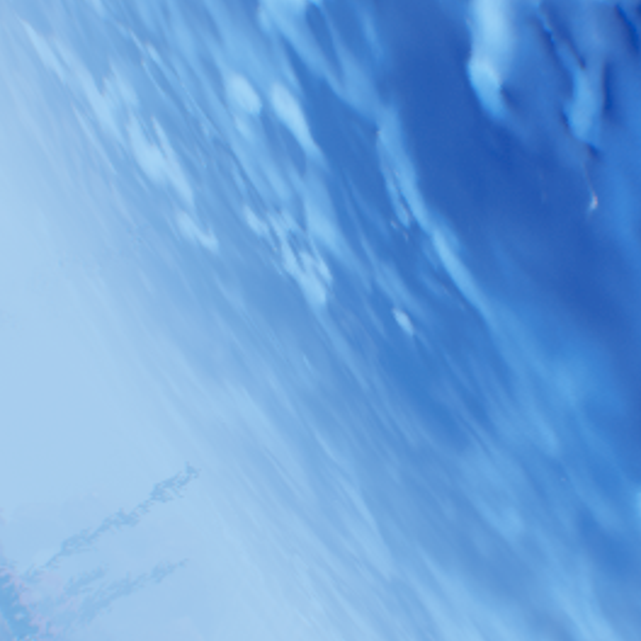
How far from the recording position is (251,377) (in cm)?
2734

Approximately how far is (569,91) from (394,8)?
3.05 metres

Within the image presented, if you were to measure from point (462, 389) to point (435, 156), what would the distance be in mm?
4639

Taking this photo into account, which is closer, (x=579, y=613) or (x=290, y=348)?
(x=579, y=613)

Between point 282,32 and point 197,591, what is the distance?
4122cm

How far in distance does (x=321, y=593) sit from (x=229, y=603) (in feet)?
65.4

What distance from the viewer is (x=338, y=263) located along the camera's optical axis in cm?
1632

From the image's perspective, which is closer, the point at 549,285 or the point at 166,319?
the point at 549,285

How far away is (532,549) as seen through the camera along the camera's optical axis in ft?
49.5

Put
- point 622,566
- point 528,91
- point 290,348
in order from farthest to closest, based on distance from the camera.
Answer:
point 290,348 > point 622,566 > point 528,91

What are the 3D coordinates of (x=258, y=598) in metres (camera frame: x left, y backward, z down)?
(5.47, -66.84, 25.04)

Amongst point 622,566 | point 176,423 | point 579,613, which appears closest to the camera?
point 622,566

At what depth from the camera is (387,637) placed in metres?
30.9

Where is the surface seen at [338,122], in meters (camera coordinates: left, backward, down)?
(-0.36, -13.56, -3.13)

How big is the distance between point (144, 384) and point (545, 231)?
4509 centimetres

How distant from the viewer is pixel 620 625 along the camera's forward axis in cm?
1349

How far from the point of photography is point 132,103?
74.4 feet

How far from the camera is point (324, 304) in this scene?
59.5 ft

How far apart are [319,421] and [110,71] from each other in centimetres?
1109

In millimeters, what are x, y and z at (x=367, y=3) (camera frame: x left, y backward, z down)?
(-694, -11332, -4145)

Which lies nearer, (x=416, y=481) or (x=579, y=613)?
(x=579, y=613)

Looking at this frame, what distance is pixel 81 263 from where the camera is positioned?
4676 cm

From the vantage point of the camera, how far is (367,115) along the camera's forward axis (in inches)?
499
